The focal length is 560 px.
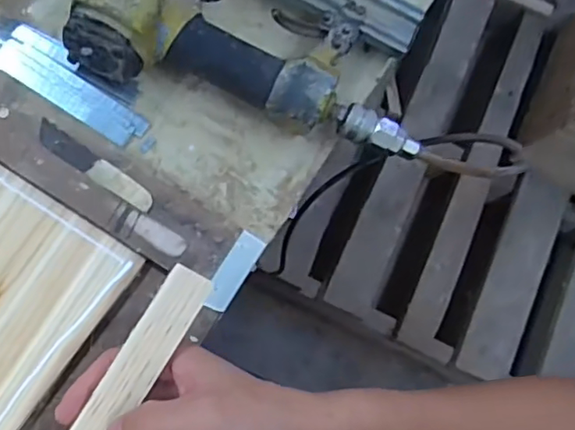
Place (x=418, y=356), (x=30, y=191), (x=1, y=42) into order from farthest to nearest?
(x=418, y=356) > (x=1, y=42) > (x=30, y=191)

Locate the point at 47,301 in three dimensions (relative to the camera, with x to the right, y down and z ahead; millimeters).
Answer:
(-163, 57, 356)

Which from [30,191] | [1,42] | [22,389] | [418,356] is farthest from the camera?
[418,356]

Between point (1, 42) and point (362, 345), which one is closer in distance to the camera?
point (1, 42)

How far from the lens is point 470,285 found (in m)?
1.142

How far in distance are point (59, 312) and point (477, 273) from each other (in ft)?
3.046

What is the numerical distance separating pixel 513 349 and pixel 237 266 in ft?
2.902

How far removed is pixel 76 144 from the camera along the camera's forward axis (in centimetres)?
40.4

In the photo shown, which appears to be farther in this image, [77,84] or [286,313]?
[286,313]

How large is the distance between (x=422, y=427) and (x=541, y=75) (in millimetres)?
1070

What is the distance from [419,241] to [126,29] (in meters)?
0.865

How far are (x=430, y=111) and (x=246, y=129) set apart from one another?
827 mm

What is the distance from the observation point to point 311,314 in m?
1.114

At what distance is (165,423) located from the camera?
284 mm

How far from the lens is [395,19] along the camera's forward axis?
0.479m

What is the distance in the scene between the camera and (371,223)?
1110 mm

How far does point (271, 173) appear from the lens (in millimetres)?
450

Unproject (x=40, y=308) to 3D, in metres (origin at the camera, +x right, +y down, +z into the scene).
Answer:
(-0.167, 0.062, 0.353)

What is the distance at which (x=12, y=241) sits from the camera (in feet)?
1.185

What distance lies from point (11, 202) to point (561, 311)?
42.65 inches

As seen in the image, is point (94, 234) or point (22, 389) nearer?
point (22, 389)

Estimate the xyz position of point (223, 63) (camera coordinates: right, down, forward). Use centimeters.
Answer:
(-4.9, -10.6, 42.1)

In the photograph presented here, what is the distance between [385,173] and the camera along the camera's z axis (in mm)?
1132
